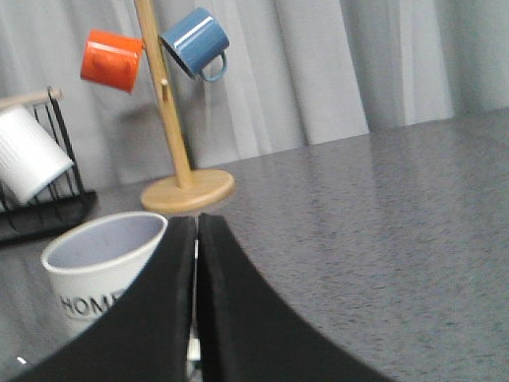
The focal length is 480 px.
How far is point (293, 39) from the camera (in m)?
0.74
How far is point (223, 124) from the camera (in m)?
0.78
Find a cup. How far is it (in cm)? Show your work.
Pixel: (97, 271)
Edge pixels: (55, 295), (161, 215)
Span in pixels = √((161 - 55)² + (295 - 215)²) = 133 px
Physical span ≈ 8.1 cm
Depth = focal length · physical span / span in pixels = 480 · 8.1 / 133 = 29.2 cm
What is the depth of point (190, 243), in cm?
9.6
